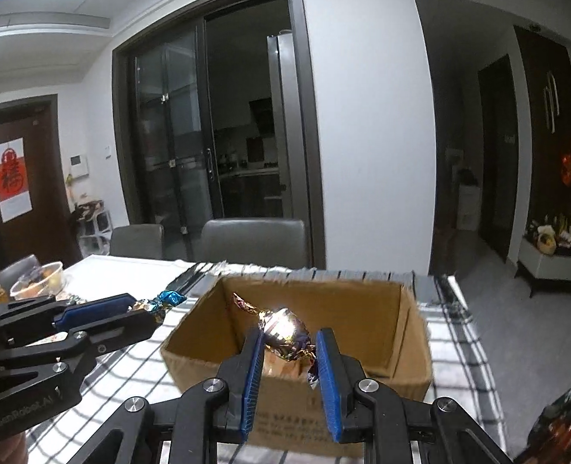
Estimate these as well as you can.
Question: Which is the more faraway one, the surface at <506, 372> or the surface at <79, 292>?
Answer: surface at <506, 372>

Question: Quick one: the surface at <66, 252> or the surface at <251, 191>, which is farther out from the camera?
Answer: surface at <251, 191>

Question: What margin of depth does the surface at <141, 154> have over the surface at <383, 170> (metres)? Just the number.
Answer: 0.58

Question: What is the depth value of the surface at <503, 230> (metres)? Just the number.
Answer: 2.09

